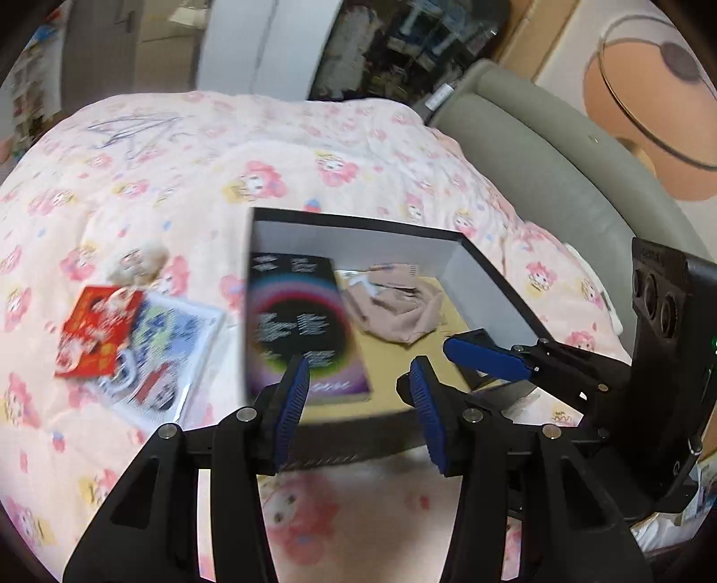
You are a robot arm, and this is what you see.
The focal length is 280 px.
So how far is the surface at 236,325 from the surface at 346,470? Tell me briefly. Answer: ~7.9 inches
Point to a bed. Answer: 179,180
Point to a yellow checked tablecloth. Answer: I can't tell, because I don't see any yellow checked tablecloth.
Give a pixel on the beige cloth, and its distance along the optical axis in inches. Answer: 395,310, 13.4 inches
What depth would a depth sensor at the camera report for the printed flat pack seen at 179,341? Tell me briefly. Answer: It's about 10.6 inches away.
